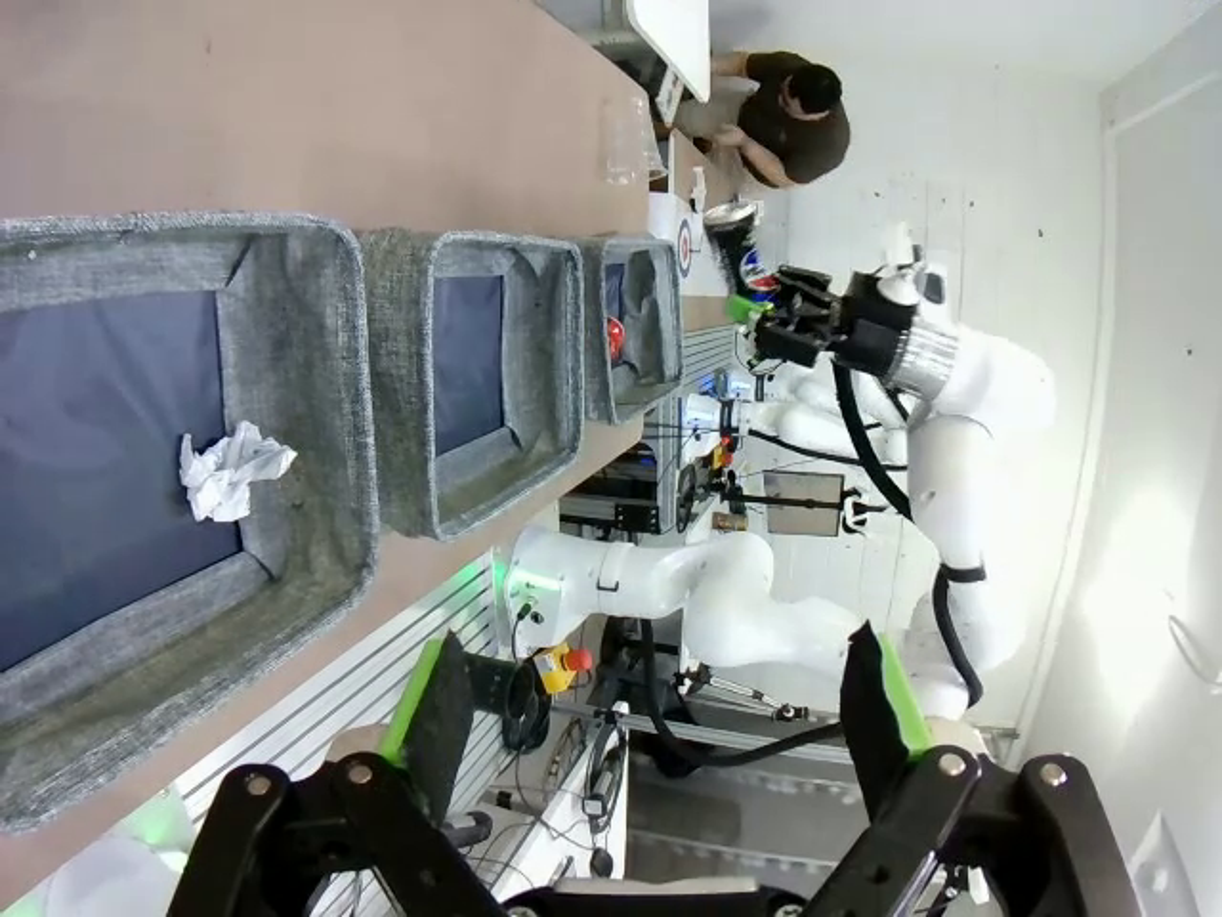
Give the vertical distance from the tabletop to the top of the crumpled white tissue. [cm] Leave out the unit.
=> 4.8
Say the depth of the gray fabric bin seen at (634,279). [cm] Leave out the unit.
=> 99.0
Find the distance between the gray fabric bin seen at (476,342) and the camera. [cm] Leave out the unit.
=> 63.8
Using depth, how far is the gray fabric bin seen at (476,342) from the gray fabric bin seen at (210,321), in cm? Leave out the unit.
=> 31.2
